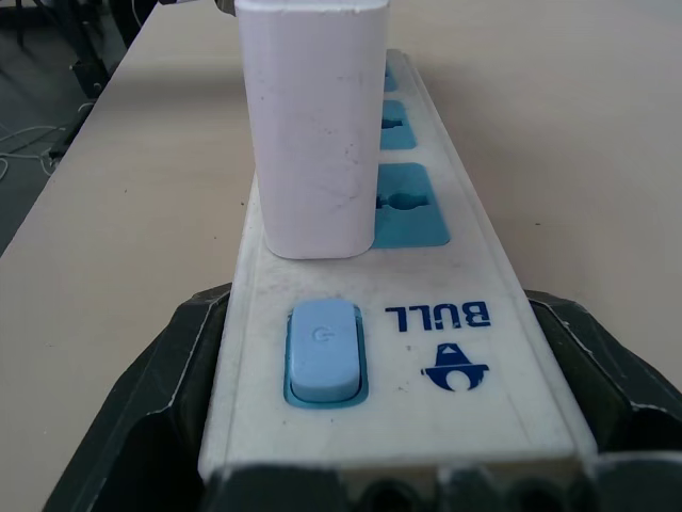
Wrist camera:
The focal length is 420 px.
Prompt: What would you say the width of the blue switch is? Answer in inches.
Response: 0.4 in

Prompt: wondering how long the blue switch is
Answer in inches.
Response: 0.7 in

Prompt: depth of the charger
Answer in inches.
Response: 2.7 in

